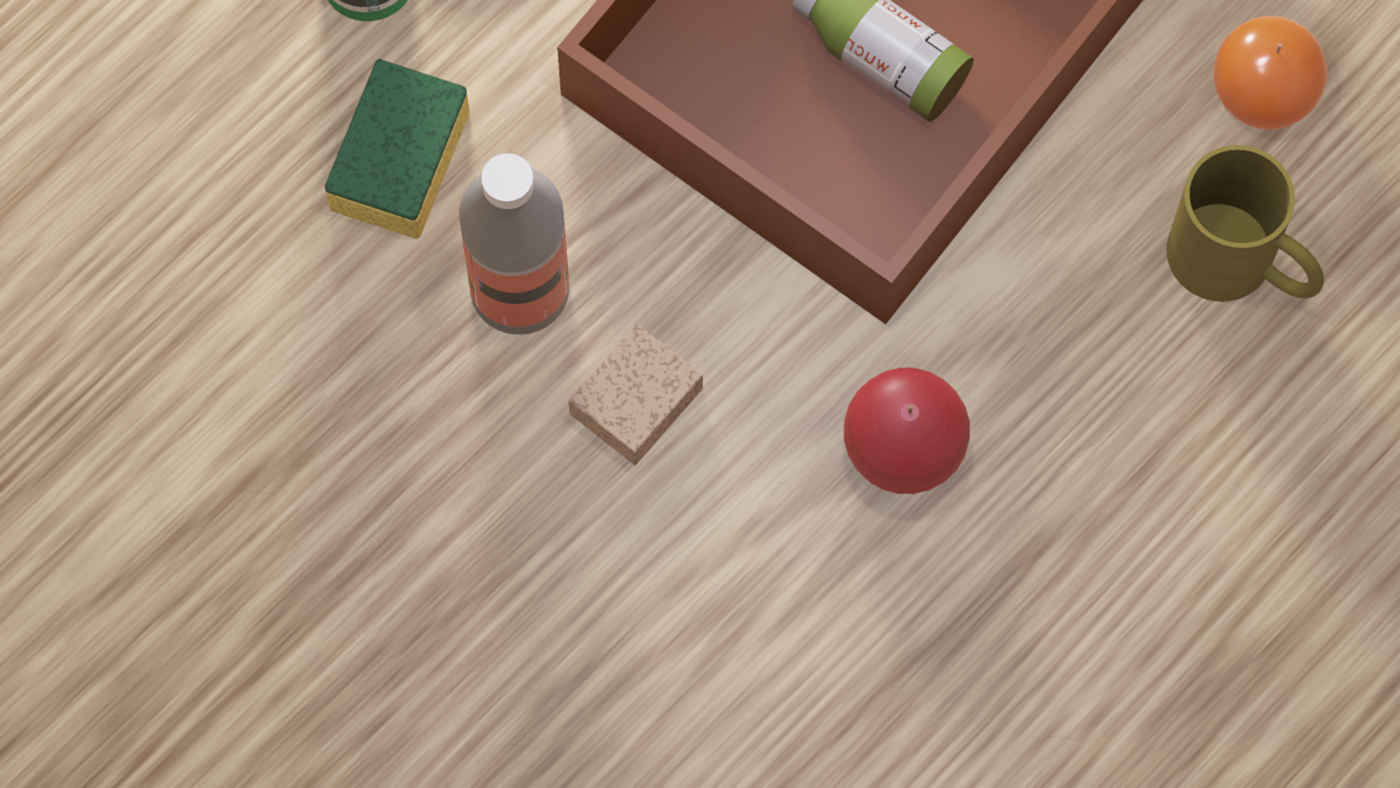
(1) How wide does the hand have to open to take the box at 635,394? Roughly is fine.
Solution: It measures about 7 centimeters.
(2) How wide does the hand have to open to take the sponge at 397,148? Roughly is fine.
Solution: It measures about 7 centimeters.
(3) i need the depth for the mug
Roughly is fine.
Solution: Close to 248 centimeters.
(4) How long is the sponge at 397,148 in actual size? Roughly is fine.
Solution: Roughly 10 centimeters.
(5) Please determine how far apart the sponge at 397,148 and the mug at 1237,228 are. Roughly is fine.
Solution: 54 centimeters or so.
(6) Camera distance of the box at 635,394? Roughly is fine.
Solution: Estimated at 241 centimeters.
